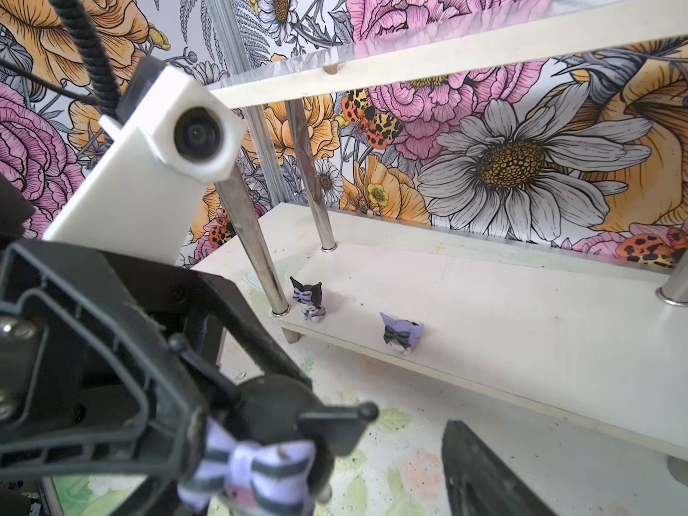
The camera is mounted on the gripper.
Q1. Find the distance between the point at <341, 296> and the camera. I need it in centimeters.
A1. 44 cm

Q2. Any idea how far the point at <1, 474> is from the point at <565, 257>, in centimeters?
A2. 65 cm

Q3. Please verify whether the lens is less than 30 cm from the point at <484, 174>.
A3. No

